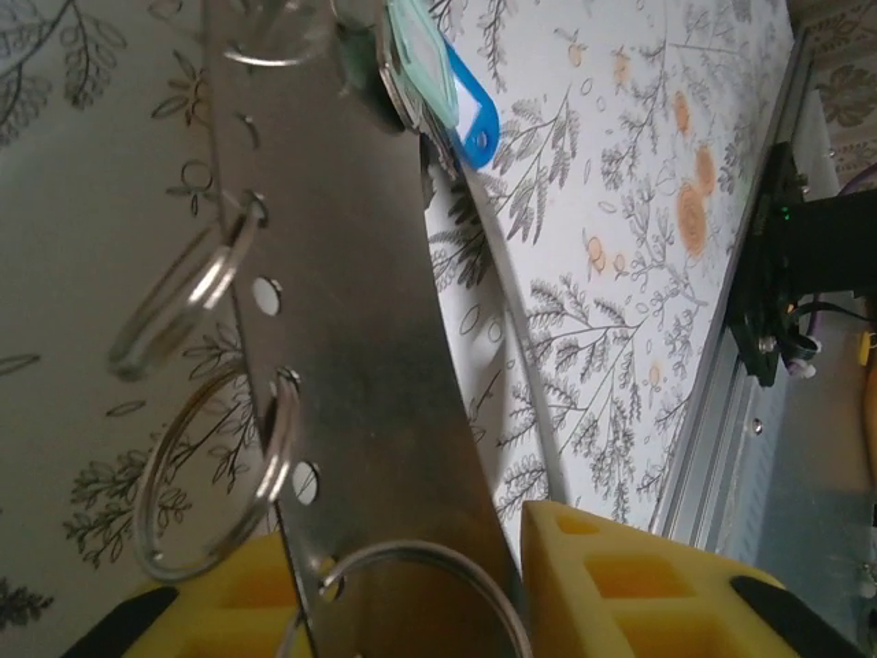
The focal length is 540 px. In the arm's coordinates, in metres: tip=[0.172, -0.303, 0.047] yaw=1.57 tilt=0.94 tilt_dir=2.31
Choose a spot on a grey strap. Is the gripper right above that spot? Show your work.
Grey strap: at (358, 385)
Going straight down, the gripper lands at: (342, 500)
Error right in the picture ≈ -0.022 m (as if seen from straight overhead; perspective puts the point's pixel right of the landing spot)
Error up in the picture ≈ 0.025 m
Picture right, in the arm's axes = (cos(yaw), sin(yaw)) = (cos(1.57), sin(1.57)) = (0.001, 1.000)
Picture up, in the arm's axes = (-sin(yaw), cos(yaw)) = (-1.000, 0.001)
Move = error right · picture right + error up · picture up = -0.022 · (0.001, 1.000) + 0.025 · (-1.000, 0.001) = (-0.025, -0.022) m
New position = tip + move = (0.172, -0.303) + (-0.025, -0.022) = (0.147, -0.325) m
Length of the move = √((-0.025)² + (-0.022)²) = 0.033 m
Lined up (within 0.02 m)? 0.033 ≥ 0.02, so no
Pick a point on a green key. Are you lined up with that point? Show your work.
Green key: at (418, 62)
Going straight down, the gripper lands at: (342, 500)
Error right in the picture ≈ 0.006 m
Error up in the picture ≈ 0.098 m
Picture right, in the arm's axes = (cos(yaw), sin(yaw)) = (cos(1.57), sin(1.57)) = (0.001, 1.000)
Picture up, in the arm's axes = (-sin(yaw), cos(yaw)) = (-1.000, 0.001)
Move = error right · picture right + error up · picture up = 0.006 · (0.001, 1.000) + 0.098 · (-1.000, 0.001) = (-0.098, 0.006) m
New position = tip + move = (0.172, -0.303) + (-0.098, 0.006) = (0.074, -0.297) m
Length of the move = √((-0.098)² + 0.006²) = 0.098 m
Lined up (within 0.02 m)? 0.098 ≥ 0.02, so no
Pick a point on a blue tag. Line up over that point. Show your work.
Blue tag: at (473, 124)
Going straight down, the gripper lands at: (342, 500)
Error right in the picture ≈ 0.036 m
Error up in the picture ≈ 0.099 m
Picture right, in the arm's axes = (cos(yaw), sin(yaw)) = (cos(1.57), sin(1.57)) = (0.001, 1.000)
Picture up, in the arm's axes = (-sin(yaw), cos(yaw)) = (-1.000, 0.001)
Move = error right · picture right + error up · picture up = 0.036 · (0.001, 1.000) + 0.099 · (-1.000, 0.001) = (-0.099, 0.036) m
New position = tip + move = (0.172, -0.303) + (-0.099, 0.036) = (0.073, -0.267) m
Length of the move = √((-0.099)² + 0.036²) = 0.105 m
Already lined up (within 0.02 m)? 0.105 ≥ 0.02, so no
